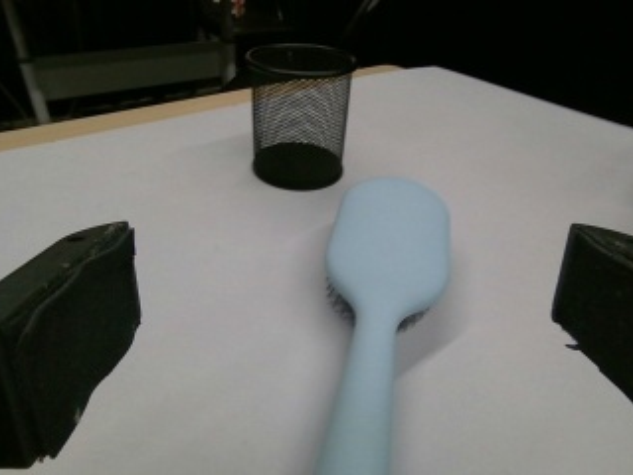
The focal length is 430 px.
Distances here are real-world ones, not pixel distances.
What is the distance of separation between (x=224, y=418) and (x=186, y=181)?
0.735 feet

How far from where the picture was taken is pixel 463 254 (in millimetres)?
311

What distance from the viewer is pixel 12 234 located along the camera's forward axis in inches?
11.46

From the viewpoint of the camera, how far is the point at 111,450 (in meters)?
0.18

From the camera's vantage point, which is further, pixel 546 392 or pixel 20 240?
pixel 20 240

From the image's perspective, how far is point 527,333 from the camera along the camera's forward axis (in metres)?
0.25

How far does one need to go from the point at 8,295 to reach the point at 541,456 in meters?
0.22

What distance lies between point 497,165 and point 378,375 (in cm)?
32.2

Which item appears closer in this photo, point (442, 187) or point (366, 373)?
point (366, 373)

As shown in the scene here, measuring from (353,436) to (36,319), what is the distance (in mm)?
133

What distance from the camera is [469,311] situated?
263mm

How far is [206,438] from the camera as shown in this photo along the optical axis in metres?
0.19

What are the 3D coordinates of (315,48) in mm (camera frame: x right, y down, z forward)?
(-1, -164, 372)

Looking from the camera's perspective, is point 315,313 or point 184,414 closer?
point 184,414

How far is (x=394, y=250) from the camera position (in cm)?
24.4

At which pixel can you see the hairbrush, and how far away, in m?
(386, 268), 0.234 m

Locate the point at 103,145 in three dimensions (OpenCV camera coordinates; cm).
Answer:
(-20.3, -8.8, 40.8)

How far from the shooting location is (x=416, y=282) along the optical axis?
229 millimetres

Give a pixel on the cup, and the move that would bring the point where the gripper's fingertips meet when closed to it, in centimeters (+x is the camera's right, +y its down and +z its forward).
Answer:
(297, 115), offset (-2.5, -9.5, 21.6)
